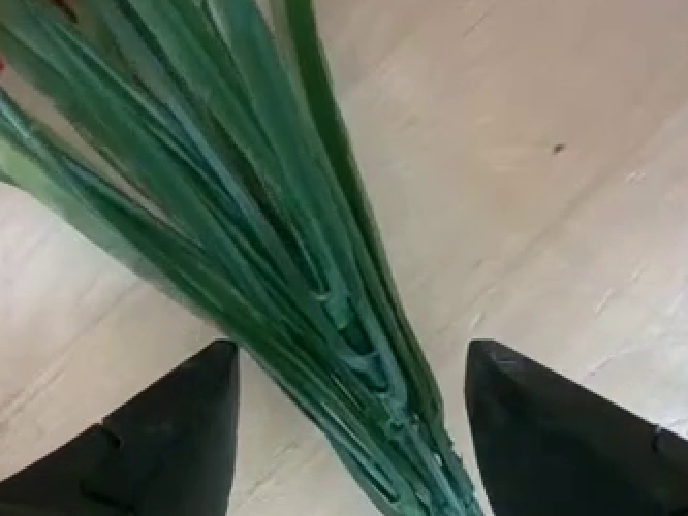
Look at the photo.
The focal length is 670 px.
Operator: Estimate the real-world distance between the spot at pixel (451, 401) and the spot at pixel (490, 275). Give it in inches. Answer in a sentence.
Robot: The real-world distance between the spot at pixel (451, 401) and the spot at pixel (490, 275) is approximately 1.0in.
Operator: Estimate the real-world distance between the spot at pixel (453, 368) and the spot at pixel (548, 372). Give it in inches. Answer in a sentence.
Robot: The real-world distance between the spot at pixel (453, 368) and the spot at pixel (548, 372) is approximately 1.8in.
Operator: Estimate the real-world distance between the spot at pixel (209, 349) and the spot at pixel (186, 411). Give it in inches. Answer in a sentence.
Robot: The real-world distance between the spot at pixel (209, 349) and the spot at pixel (186, 411) is approximately 0.9in.
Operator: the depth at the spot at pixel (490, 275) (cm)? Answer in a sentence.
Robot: The distance from the camera to the spot at pixel (490, 275) is 13.7cm.
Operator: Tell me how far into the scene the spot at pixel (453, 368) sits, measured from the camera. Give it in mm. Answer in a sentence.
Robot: The distance between the lens and the spot at pixel (453, 368) is 136mm.
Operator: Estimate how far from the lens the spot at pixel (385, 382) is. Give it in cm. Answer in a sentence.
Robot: Relative to the camera, the spot at pixel (385, 382) sits at a depth of 12.7cm.
